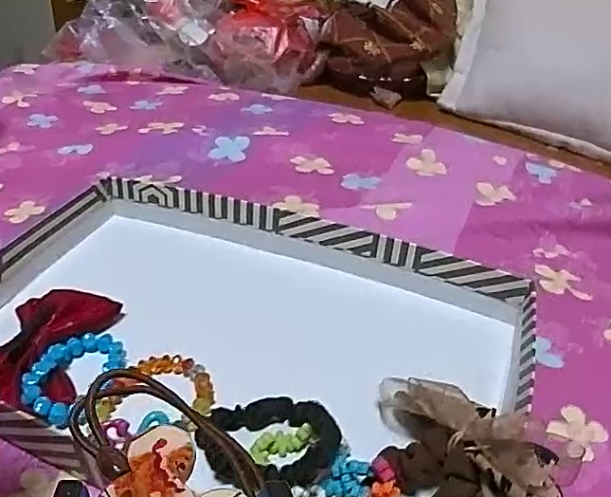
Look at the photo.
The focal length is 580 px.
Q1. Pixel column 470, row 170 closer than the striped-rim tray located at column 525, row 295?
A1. nope

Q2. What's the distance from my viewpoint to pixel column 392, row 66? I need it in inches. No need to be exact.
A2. It's 35 in away.

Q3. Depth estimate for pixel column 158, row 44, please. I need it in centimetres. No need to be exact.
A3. About 89 cm.

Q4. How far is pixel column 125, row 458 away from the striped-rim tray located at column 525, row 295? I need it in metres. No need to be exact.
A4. Close to 0.30 m.

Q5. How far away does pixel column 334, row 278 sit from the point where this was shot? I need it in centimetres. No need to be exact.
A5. Roughly 40 cm.

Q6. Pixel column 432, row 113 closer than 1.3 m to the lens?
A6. yep

